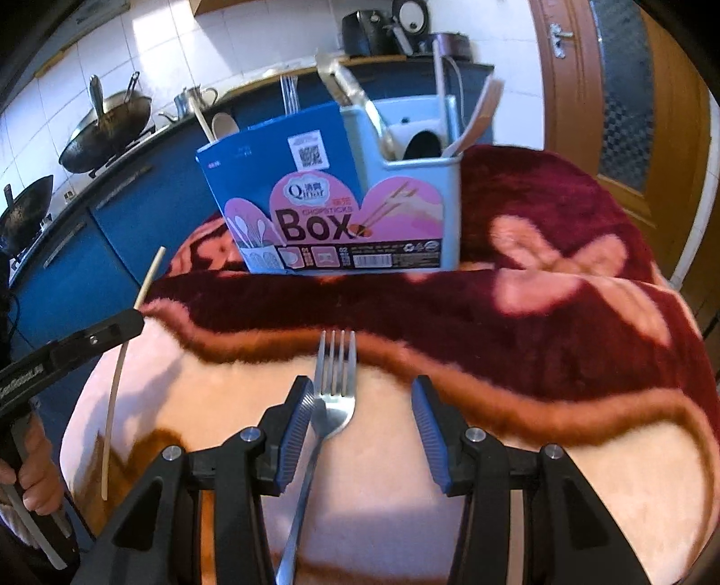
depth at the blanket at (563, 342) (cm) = 12.2
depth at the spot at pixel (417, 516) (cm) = 8.9
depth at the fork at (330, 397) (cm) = 13.5
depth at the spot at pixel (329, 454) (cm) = 11.6
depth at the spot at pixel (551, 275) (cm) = 15.4
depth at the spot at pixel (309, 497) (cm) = 10.2
